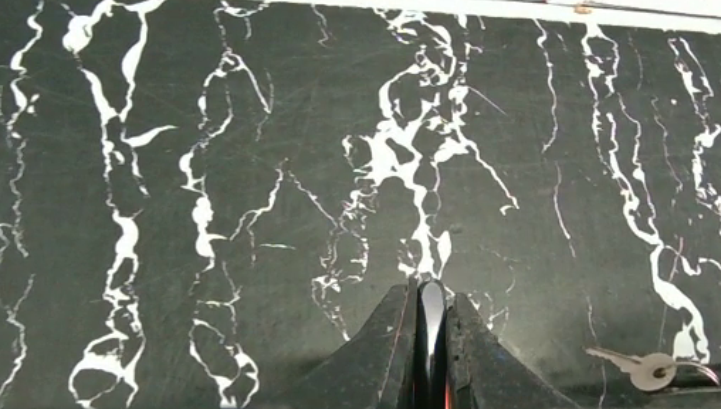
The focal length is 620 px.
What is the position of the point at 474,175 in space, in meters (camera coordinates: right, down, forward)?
(0.061, -0.015, 0.321)

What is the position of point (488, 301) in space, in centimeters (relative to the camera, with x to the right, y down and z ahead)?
(6.4, 4.8, 29.7)

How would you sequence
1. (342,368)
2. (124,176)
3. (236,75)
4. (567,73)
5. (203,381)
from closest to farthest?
(342,368), (203,381), (124,176), (236,75), (567,73)

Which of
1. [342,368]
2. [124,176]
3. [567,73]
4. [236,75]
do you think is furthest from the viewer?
[567,73]

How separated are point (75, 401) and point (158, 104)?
140 mm

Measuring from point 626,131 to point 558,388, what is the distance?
0.512 ft

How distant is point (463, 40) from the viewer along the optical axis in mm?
351

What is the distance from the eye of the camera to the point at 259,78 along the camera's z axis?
32.6 cm

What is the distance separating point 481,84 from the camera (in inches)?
13.46

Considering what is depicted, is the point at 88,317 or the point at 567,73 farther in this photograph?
the point at 567,73

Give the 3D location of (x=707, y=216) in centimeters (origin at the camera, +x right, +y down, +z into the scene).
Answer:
(19.9, 0.7, 32.9)

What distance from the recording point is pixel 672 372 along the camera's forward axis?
0.760 feet

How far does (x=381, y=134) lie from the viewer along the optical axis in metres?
0.323

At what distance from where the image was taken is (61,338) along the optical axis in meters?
0.271

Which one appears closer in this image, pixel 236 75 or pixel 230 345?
pixel 230 345

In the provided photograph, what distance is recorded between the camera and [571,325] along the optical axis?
0.297 m

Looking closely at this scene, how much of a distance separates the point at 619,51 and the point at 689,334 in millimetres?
174

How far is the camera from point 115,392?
265 mm

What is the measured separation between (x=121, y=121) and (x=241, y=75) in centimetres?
6.1

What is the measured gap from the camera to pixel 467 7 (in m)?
0.360

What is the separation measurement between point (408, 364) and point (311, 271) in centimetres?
18.8

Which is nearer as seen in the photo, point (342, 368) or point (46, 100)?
point (342, 368)

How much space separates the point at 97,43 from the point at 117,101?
0.110 ft
